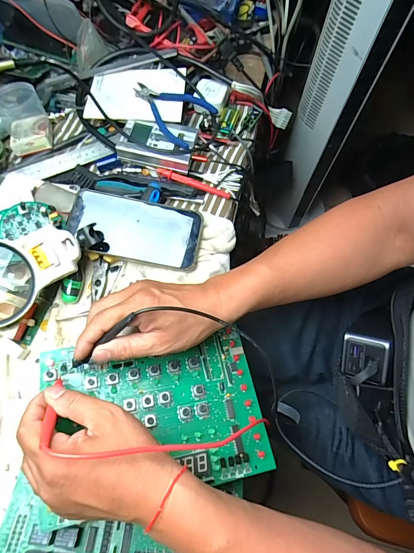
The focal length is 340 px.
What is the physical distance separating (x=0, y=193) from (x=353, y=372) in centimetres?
48.0

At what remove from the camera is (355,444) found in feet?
1.448

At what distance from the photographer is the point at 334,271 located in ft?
1.174

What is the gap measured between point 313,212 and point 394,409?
3.061ft

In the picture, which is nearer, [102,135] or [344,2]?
[102,135]

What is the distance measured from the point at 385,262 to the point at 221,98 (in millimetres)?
345

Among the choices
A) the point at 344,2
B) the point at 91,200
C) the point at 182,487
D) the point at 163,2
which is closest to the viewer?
the point at 182,487

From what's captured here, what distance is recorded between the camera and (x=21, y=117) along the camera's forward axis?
1.637 ft

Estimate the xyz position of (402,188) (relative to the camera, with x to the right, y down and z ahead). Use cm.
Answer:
(20.2, -9.1, 34.7)

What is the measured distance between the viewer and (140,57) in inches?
19.56

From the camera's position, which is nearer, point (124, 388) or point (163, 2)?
point (124, 388)

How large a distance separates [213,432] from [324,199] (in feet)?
3.378

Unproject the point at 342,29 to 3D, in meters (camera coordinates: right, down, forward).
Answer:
(0.272, -0.494, 0.673)

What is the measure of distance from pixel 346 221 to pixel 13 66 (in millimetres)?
526

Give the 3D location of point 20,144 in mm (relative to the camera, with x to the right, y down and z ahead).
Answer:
(-267, -188, 482)

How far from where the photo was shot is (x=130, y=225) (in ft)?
1.393

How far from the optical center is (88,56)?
501 mm

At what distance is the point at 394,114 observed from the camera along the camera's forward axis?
1.282 m

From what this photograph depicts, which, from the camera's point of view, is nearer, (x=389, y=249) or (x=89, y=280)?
(x=389, y=249)

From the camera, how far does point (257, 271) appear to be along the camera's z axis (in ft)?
1.145

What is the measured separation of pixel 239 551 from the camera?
0.241 metres

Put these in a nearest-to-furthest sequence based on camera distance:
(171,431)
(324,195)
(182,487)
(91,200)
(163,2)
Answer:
(182,487) < (171,431) < (91,200) < (163,2) < (324,195)

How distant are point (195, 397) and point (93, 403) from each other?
0.116m
